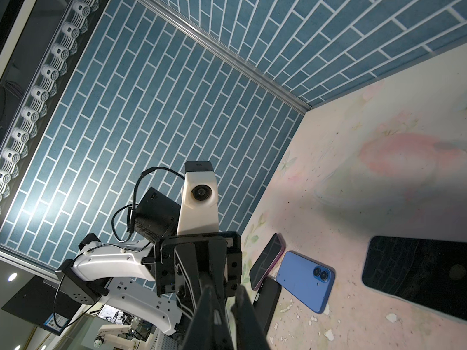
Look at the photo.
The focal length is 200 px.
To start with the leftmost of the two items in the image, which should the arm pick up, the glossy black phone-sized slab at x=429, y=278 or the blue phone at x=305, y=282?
the blue phone
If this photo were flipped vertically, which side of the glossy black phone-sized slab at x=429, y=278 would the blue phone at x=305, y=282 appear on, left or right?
left
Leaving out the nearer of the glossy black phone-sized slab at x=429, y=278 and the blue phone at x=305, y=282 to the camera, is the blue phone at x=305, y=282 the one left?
yes
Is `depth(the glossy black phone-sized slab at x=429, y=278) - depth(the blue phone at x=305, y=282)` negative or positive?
negative
